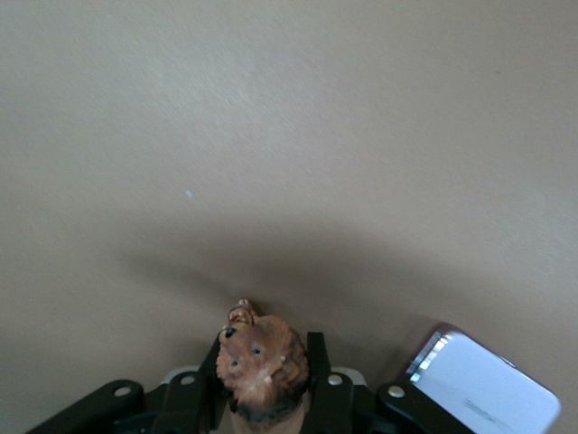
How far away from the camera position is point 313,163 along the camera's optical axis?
173 mm

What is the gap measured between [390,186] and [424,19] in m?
0.082

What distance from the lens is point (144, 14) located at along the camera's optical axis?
0.161 m

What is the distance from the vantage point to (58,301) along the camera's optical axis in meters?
0.174

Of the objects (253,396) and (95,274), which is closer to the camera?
(253,396)

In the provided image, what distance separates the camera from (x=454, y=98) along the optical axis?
173mm

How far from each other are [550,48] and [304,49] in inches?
4.81

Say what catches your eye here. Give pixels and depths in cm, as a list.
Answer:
- lion statue (264, 365): 12.2 cm
- phone (488, 390): 18.3 cm

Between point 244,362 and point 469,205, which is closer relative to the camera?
point 244,362

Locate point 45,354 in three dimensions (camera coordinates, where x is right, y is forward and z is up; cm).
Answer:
(-12.6, 17.7, -6.8)

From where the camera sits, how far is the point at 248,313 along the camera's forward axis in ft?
0.519

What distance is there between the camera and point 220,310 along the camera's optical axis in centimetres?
18.0

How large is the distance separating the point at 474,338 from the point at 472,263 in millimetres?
42

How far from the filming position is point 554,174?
0.180m

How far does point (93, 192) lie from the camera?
16.9cm

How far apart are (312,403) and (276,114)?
126 mm

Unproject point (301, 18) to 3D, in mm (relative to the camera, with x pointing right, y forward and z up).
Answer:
(4, 165, 96)
